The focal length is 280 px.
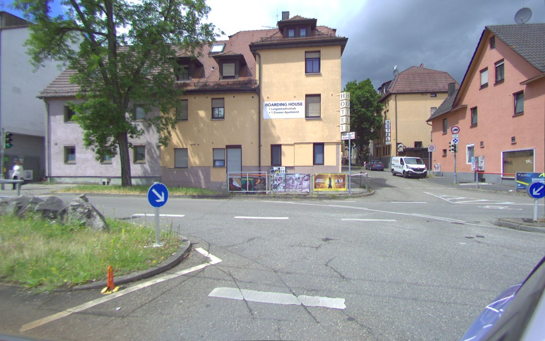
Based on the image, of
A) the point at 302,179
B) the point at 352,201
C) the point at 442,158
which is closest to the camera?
the point at 352,201

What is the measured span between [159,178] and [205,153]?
3.43 m

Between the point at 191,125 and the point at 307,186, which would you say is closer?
the point at 307,186

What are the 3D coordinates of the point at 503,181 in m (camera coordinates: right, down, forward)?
(16.01, 0.96, 19.22)

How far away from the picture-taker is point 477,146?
866 inches

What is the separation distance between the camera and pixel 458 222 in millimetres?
7493

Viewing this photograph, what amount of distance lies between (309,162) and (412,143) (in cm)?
2959

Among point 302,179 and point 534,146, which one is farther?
point 534,146

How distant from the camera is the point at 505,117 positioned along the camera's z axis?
62.1ft

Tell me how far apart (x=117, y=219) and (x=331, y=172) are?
12.5 meters

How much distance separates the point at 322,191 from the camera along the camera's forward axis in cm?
1395

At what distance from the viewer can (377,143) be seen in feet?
160

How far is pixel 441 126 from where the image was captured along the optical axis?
27.8m

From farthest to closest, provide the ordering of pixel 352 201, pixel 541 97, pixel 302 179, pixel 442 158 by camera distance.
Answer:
pixel 442 158
pixel 541 97
pixel 302 179
pixel 352 201

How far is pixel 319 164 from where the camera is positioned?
16.9m

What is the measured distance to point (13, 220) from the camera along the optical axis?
233 inches

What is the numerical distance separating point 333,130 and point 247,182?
6.41 metres

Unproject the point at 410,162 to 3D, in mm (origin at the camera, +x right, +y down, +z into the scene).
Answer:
(13055, -375, 25999)

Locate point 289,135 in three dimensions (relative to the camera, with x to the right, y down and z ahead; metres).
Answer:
(1.27, -1.82, 17.01)

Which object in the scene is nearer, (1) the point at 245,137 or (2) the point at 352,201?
(2) the point at 352,201

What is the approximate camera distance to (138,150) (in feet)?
61.0

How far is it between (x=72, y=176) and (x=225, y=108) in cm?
1129

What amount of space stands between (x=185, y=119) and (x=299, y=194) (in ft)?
29.3
